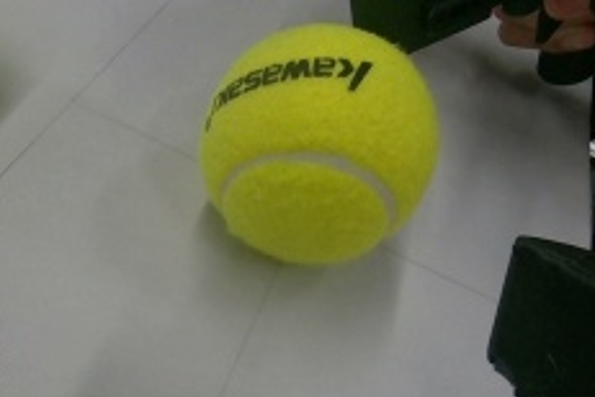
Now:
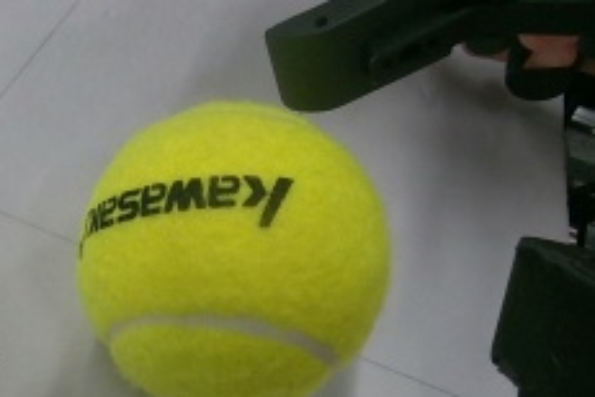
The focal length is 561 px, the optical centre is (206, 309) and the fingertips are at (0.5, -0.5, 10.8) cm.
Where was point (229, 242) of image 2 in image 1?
[326, 99]
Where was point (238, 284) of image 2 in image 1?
[331, 128]
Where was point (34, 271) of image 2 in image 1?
[151, 167]
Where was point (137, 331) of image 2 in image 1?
[252, 170]
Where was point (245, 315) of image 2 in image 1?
[334, 153]
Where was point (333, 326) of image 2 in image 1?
[395, 171]
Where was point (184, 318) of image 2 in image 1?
[289, 155]
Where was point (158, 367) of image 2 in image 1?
[264, 198]
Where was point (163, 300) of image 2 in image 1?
[275, 140]
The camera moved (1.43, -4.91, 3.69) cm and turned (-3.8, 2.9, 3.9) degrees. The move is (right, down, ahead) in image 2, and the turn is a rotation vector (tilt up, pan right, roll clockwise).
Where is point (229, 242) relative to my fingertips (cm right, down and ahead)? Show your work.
Match in image 1: (326, 99)
Lens distortion: small
With the camera's turn undone = (326, 99) rotated by (3.8, -2.9, -3.9) degrees = (283, 51)
Shift in y = 51 − 242 = -191 px
Pixels from centre = 51 − 309 = -258 px
Depth = (focal length × move down − pixels from centre × move ahead) / shift = (561 × (-4.91) − (-258) × 3.69) / (-191) = (-2754.51 − (-952.02)) / (-191) = -1802.49 / (-191) = 9.4 cm
Right of the camera = (x − centre x) × depth / focal length = (229 − 206) × 9.4 / 561 = 0.4 cm
Down from the camera = (y − centre y) × depth / focal length = (242 − 309) × 9.4 / 561 = -1.1 cm
From the fingertips = (right, down, depth) − fingertips = (0.4, -1.1, 9.4) − (0.5, -0.5, 10.8) = (-0.1, -0.6, -1.4) cm
Between the fingers? maybe
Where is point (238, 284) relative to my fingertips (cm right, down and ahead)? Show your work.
Match in image 1: (331, 128)
Lens distortion: small
With the camera's turn undone = (331, 128) rotated by (3.8, -2.9, -3.9) degrees = (290, 81)
Shift in y = 81 − 284 = -203 px
Pixels from centre = 81 − 309 = -228 px
Depth = (focal length × move down − pixels from centre × move ahead) / shift = (561 × (-4.91) − (-228) × 3.69) / (-203) = (-2754.51 − (-841.32)) / (-203) = -1913.19 / (-203) = 9.4 cm
Right of the camera = (x − centre x) × depth / focal length = (238 − 206) × 9.4 / 561 = 0.5 cm
Down from the camera = (y − centre y) × depth / focal length = (284 − 309) × 9.4 / 561 = -0.4 cm
From the fingertips = (right, down, depth) − fingertips = (0.5, -0.4, 9.4) − (0.5, -0.5, 10.8) = (0.0, 0.1, -1.4) cm
Between the fingers? yes
